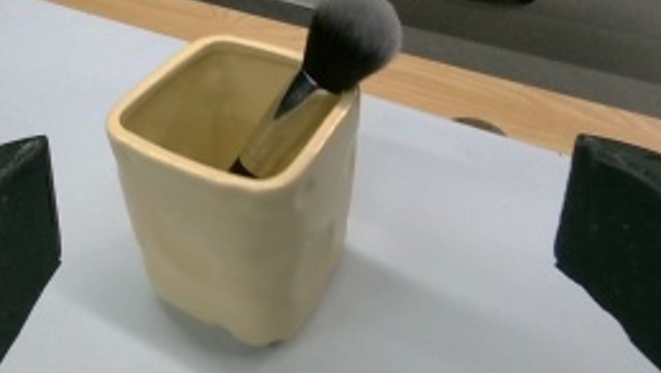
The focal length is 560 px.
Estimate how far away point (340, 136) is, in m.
0.211
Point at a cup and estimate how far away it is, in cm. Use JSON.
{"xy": [238, 236], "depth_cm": 19.4}
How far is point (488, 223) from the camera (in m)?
0.305
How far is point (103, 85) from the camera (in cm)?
42.1
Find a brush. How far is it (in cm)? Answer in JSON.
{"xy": [356, 34], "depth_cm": 19.8}
